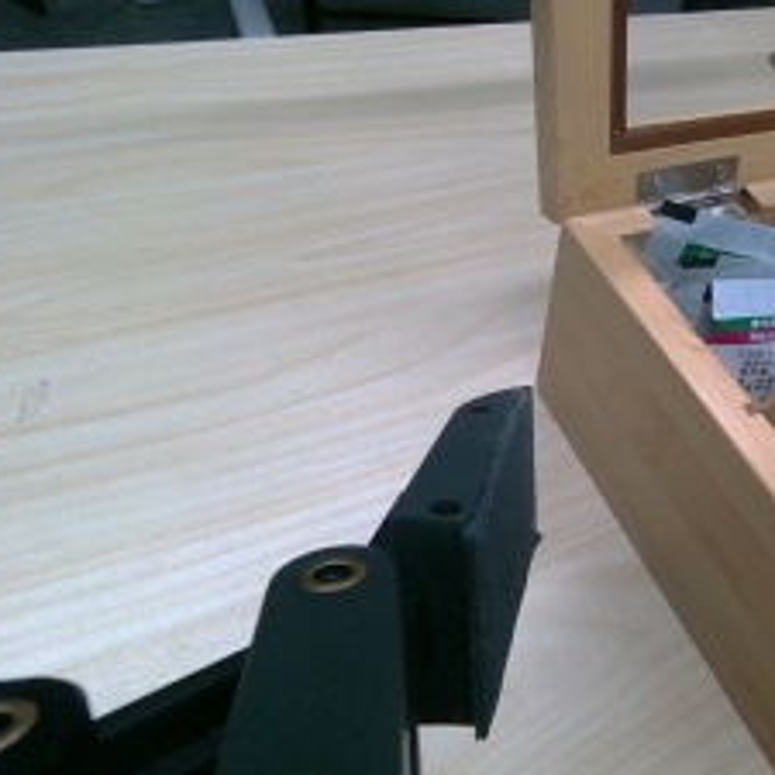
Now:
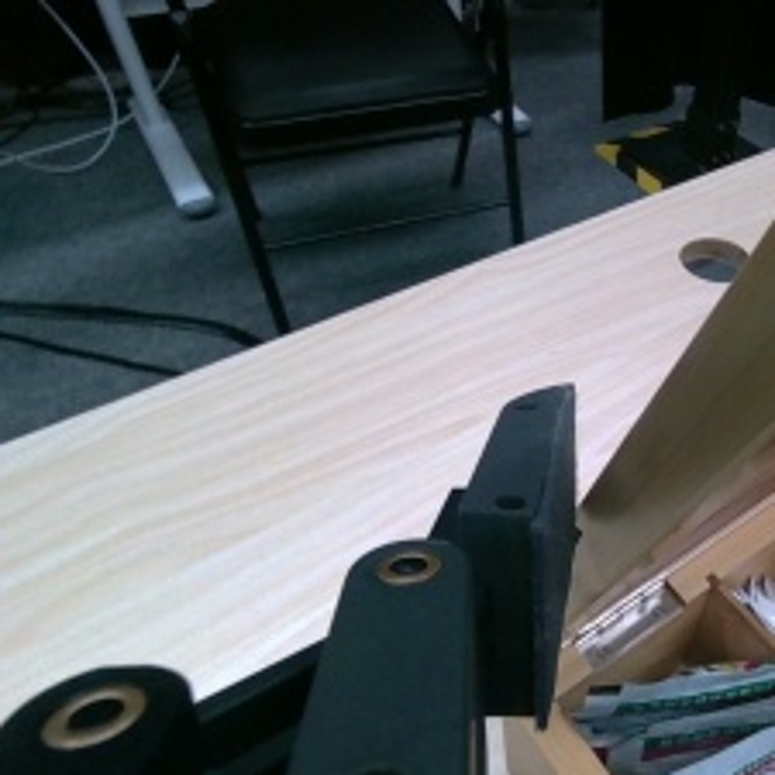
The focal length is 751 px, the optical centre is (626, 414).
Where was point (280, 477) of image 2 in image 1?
[341, 130]
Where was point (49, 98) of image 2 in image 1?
out of view
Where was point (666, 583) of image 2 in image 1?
[742, 189]
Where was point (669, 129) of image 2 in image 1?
hidden
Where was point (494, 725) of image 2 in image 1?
[527, 354]
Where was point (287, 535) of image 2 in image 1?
[341, 174]
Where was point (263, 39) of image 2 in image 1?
out of view
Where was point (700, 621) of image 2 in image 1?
hidden
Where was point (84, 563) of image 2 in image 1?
[133, 151]
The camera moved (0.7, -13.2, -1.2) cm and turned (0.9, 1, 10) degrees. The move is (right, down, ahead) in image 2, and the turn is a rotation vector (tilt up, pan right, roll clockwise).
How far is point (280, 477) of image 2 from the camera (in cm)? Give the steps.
In image 1: (341, 130)
Lens distortion: small
Corrected for the turn = (341, 130) rotated by (-0.9, -1, -10) degrees = (283, 196)
Disparity in y = 196 - 477 = -281 px
Pixels from centre = 196 - 414 = -218 px
Depth = (focal length * move down - pixels from centre * move ahead) / disparity = (751 * (-13.2) - (-218) * (-1.2)) / (-281) = (-9913.2 - 261.6) / (-281) = -10174.8 / (-281) = 36.2 cm
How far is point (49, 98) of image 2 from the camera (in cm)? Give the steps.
In image 1: out of view, so can't triangulate
Depth by eye ≈ 174.1 cm
